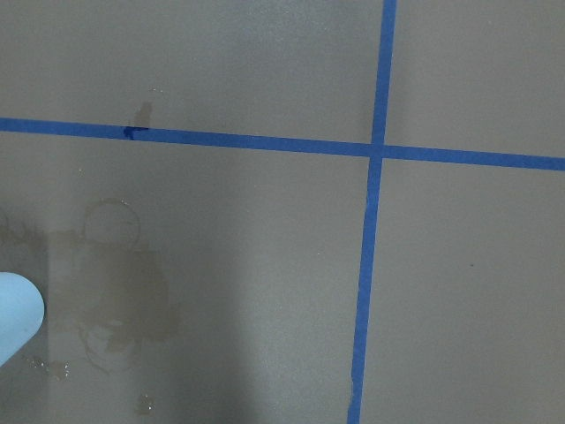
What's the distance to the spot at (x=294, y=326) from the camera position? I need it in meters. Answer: 0.326 m
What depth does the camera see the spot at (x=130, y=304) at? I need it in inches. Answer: 12.6 in
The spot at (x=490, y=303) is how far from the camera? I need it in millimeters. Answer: 328 mm
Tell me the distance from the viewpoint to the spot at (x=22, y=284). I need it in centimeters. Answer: 30.1 cm
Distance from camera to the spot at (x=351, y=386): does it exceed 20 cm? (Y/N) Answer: Y
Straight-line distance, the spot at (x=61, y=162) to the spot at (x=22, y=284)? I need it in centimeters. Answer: 9.6 cm
